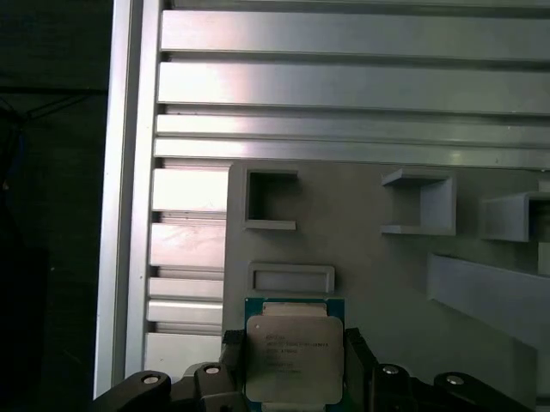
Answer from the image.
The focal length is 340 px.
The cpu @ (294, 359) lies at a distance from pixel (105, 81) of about 123.0 cm.
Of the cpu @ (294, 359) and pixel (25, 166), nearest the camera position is the cpu @ (294, 359).
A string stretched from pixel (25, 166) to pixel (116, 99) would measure 112.6 cm.
